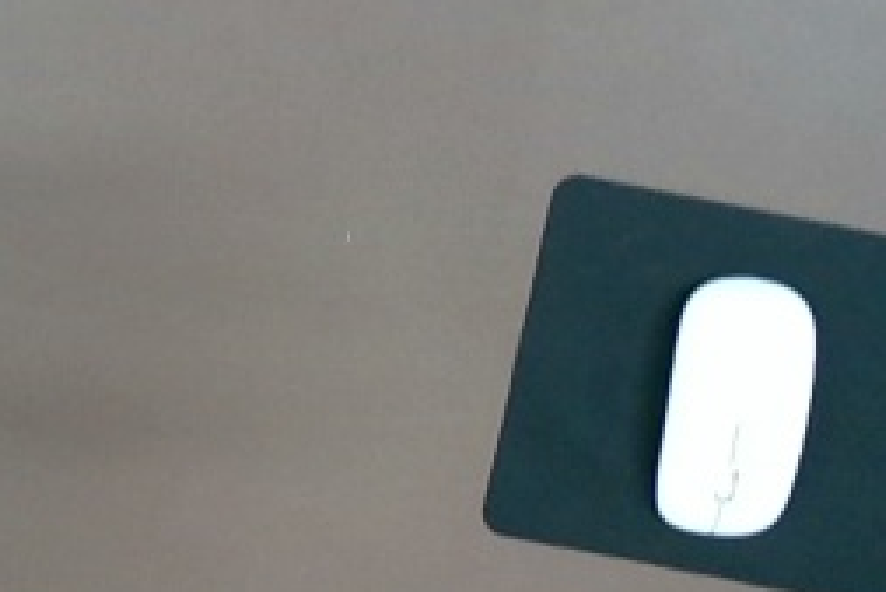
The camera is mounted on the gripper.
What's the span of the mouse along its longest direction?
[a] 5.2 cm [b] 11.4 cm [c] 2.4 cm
b

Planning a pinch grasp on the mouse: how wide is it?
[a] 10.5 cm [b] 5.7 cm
b

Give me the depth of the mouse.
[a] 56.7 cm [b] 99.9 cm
a

